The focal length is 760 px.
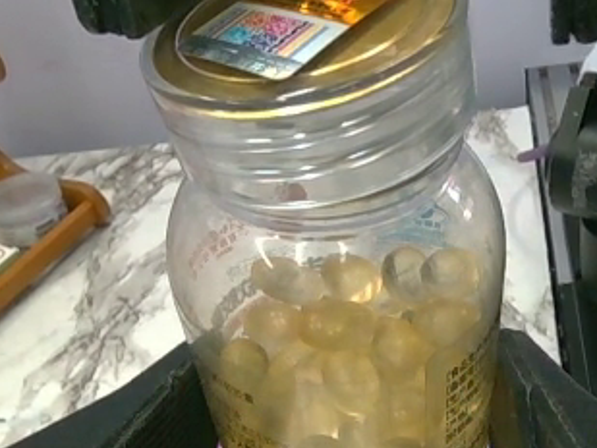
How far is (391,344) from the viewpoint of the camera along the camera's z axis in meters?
0.099

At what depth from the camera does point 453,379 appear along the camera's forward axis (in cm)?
10.6

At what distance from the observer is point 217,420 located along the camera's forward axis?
0.122 meters

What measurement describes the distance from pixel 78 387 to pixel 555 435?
0.489m

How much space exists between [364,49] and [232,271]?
0.114 ft

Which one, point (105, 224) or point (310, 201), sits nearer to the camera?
point (310, 201)

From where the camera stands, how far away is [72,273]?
25.35 inches

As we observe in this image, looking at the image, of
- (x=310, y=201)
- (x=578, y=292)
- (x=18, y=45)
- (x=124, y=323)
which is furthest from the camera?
(x=18, y=45)

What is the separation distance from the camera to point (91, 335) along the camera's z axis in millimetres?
576

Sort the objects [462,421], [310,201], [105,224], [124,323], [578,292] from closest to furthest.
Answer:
1. [310,201]
2. [462,421]
3. [578,292]
4. [124,323]
5. [105,224]

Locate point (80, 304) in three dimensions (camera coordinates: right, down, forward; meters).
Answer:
(-0.167, 0.063, 0.609)

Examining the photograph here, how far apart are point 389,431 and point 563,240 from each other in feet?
1.515

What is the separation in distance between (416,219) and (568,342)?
0.403 m

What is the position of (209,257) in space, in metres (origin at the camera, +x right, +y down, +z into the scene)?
(-0.011, 0.004, 0.101)

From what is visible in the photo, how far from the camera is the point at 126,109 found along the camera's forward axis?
0.817 meters

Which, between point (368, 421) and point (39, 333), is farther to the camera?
point (39, 333)

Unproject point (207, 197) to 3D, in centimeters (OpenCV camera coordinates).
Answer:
(-1.1, -0.3, 9.7)

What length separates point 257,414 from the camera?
4.27 inches

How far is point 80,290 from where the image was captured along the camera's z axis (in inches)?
24.51

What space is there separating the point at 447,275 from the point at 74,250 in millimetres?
607

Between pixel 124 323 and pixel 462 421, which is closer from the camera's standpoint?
pixel 462 421

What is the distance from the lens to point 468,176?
0.101 metres
